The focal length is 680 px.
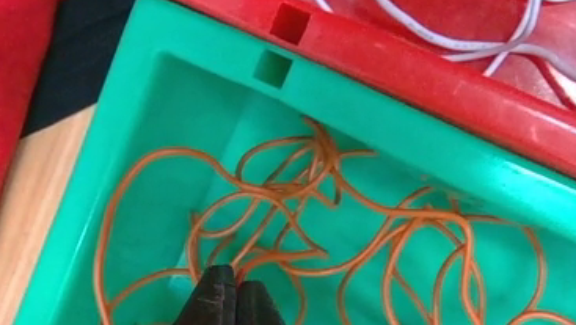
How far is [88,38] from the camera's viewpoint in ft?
0.755

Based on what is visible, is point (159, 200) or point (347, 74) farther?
point (159, 200)

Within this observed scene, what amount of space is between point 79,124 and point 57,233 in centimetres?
9.1

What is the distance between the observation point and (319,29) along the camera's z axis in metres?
0.139

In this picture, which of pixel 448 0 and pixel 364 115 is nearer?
pixel 364 115

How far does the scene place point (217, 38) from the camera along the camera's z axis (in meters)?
0.145

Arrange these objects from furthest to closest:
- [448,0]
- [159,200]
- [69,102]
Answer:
[69,102] > [448,0] > [159,200]

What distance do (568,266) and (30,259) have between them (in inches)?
7.19

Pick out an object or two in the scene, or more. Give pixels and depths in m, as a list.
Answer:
- green bin (568, 215): 0.131 m

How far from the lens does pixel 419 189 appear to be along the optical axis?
204 millimetres

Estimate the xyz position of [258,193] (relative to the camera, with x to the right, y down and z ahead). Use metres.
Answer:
(-0.009, 0.009, 0.200)

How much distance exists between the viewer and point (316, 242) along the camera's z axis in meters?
0.216

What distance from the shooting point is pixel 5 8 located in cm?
20.5

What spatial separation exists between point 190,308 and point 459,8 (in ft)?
0.419

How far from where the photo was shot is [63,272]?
0.504ft

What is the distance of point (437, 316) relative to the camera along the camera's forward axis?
195 millimetres

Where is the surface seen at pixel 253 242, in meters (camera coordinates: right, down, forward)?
(-0.012, 0.026, 0.219)

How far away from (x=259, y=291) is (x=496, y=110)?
5.7 cm
